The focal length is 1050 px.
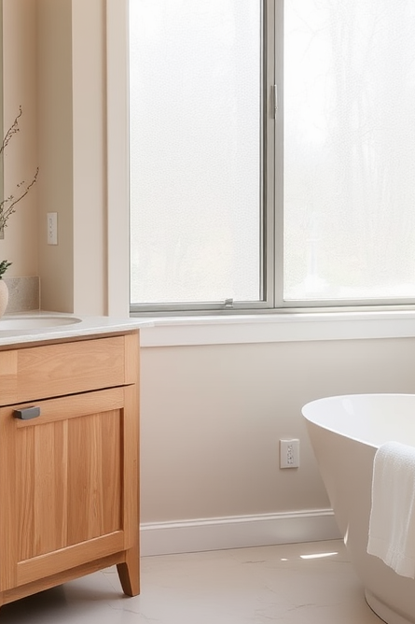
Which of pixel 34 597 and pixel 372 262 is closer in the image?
pixel 34 597

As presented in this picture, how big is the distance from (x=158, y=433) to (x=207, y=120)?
1.12 metres

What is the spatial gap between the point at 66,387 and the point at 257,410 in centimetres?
99

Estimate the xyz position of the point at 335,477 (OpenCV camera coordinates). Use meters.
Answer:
(0.37, 0.48, 3.12)

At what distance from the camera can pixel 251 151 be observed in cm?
379

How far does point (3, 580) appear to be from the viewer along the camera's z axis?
2.83 meters

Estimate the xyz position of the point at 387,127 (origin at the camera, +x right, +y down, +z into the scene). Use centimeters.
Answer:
(68, -70, 396)

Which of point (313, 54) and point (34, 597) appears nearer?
point (34, 597)

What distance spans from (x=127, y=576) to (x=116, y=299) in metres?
0.90

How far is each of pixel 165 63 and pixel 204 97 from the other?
19 cm

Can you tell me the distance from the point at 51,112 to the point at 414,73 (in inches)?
55.7

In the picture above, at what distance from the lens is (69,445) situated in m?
2.99

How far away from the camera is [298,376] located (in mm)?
3792

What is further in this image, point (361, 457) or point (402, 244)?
point (402, 244)

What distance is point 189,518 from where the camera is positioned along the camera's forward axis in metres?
3.69

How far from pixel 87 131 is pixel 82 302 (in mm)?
565

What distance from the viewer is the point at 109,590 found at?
333 cm

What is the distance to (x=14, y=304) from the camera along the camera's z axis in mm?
3532

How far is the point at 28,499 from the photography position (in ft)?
9.44

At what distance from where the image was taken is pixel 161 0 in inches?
143

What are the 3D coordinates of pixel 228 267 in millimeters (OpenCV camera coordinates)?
(73, -161, 3794)
